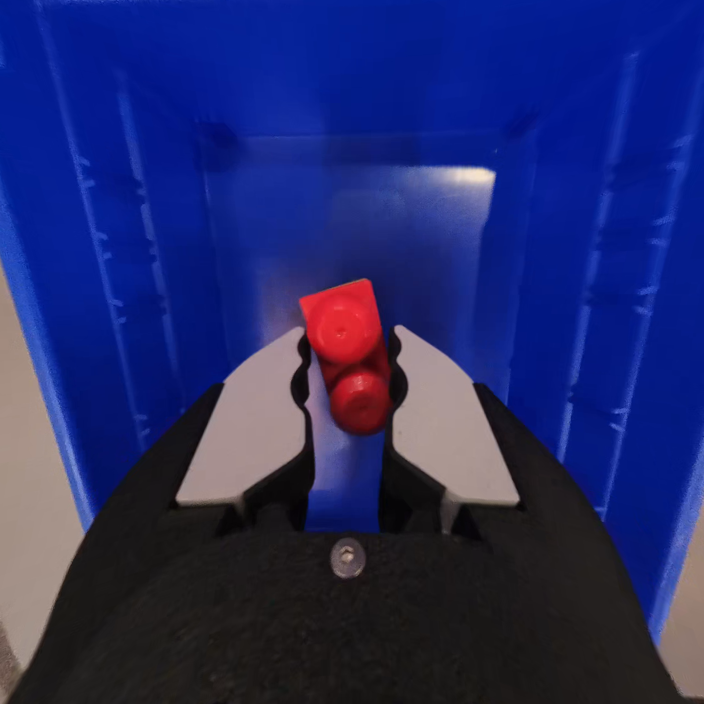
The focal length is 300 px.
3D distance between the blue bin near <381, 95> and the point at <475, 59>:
3.8 centimetres
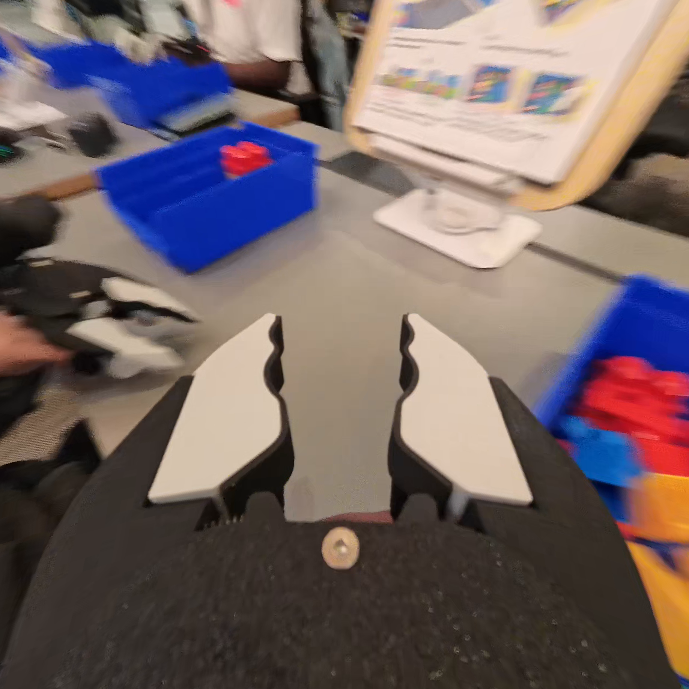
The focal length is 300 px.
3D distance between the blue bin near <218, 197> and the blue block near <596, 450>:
48.5 centimetres
